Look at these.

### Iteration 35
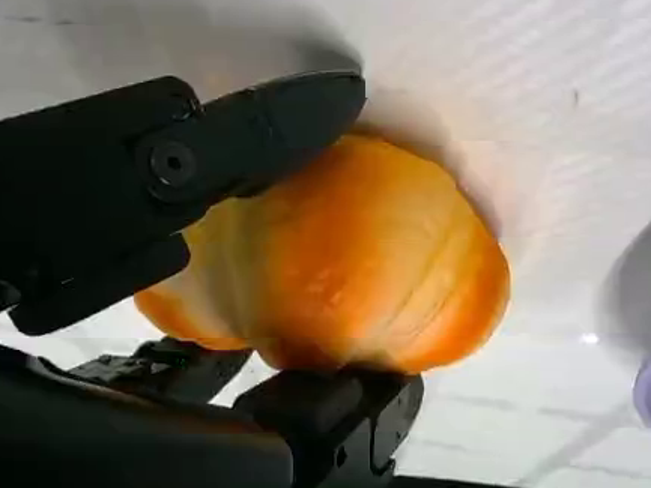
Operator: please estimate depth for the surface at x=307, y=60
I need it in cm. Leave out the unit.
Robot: 12.2

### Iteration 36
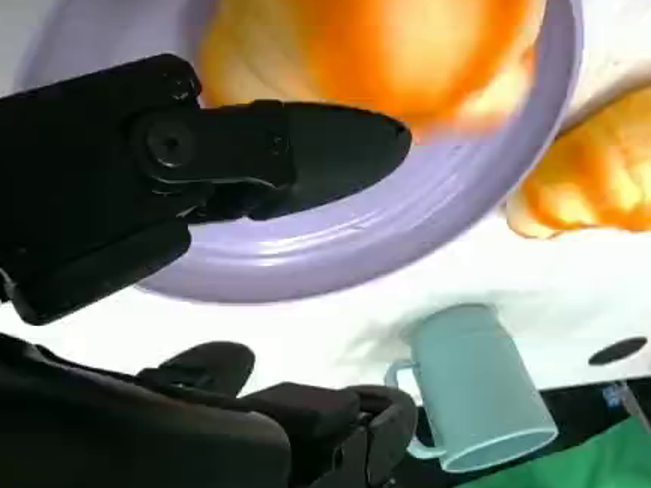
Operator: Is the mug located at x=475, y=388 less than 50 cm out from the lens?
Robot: Yes.
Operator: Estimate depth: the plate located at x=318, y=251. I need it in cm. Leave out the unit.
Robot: 29.0
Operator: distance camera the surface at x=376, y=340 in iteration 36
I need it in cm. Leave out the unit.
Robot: 41.7
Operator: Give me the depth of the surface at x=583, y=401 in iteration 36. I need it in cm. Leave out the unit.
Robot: 93.2
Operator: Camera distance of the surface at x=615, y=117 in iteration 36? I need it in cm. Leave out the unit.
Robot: 26.1
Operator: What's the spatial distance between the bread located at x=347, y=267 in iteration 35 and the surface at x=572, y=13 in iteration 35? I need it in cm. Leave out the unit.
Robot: 5.8
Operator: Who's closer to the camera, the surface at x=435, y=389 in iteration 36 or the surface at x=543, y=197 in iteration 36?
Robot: surface at x=543, y=197 in iteration 36
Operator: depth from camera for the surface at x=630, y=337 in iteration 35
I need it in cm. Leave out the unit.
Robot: 19.6
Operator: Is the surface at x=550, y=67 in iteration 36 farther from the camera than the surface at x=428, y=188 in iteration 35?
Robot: Yes.
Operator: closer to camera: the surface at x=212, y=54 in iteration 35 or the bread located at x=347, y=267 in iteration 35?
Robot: bread located at x=347, y=267 in iteration 35
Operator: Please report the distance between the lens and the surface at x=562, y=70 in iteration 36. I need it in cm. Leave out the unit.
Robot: 22.4
